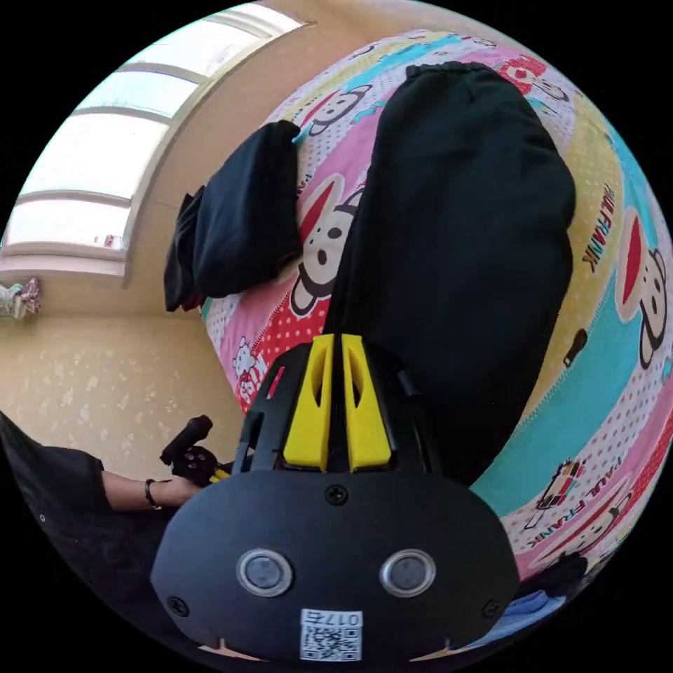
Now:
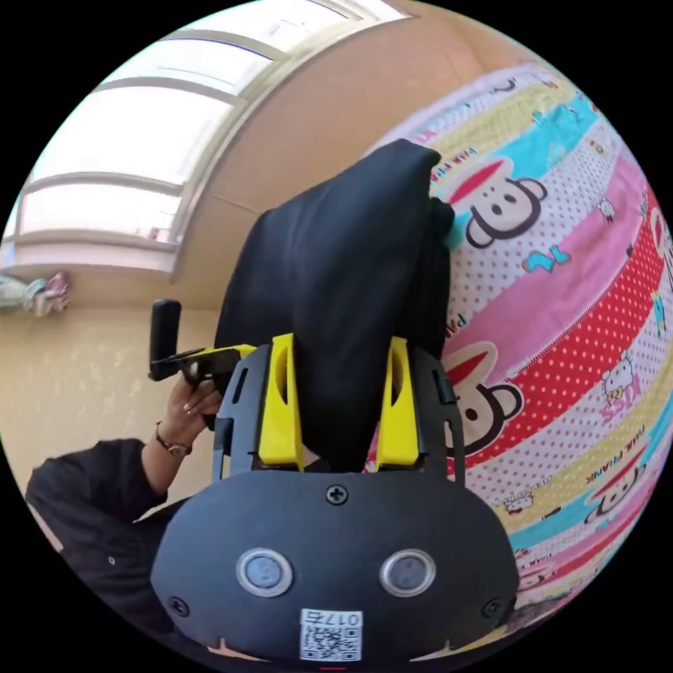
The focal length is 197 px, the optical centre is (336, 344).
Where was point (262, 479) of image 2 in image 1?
on the gripper
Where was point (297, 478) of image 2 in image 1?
on the gripper
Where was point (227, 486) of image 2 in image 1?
on the gripper
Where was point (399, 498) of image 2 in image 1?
on the gripper
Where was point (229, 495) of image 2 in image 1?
on the gripper
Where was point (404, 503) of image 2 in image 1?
on the gripper
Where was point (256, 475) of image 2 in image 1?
on the gripper
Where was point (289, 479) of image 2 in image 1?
on the gripper
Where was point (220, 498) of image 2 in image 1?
on the gripper
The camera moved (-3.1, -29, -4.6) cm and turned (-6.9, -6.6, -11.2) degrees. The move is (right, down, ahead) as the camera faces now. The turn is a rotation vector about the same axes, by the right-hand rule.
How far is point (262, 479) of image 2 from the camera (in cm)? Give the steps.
Same point in image 1: it moves with the camera, so can't triangulate
Estimated depth ≈ 4.7 cm
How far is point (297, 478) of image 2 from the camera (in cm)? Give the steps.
Same point in image 1: it moves with the camera, so can't triangulate
Estimated depth ≈ 4.8 cm
